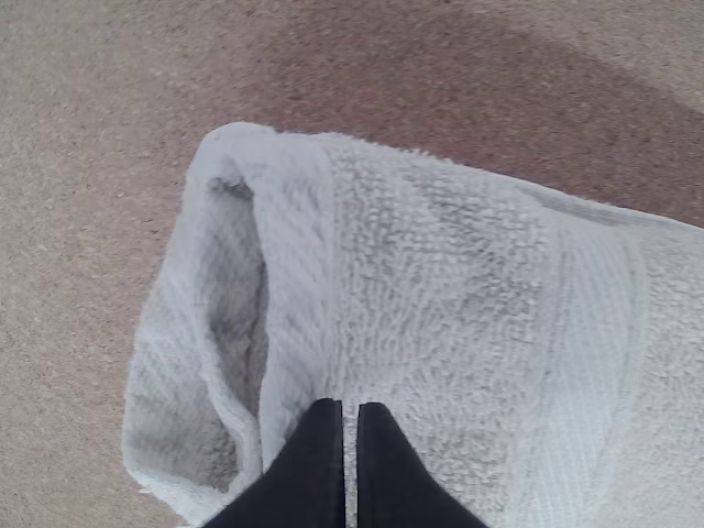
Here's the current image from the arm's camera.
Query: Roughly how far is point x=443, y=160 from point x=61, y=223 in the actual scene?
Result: They're about 109 millimeters apart.
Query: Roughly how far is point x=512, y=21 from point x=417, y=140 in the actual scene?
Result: They're about 46 millimeters apart.
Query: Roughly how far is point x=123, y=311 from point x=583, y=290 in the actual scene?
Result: They're about 124 millimeters apart.
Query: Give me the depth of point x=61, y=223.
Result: 154 millimeters.
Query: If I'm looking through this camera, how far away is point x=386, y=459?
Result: I'd say 69 millimeters.
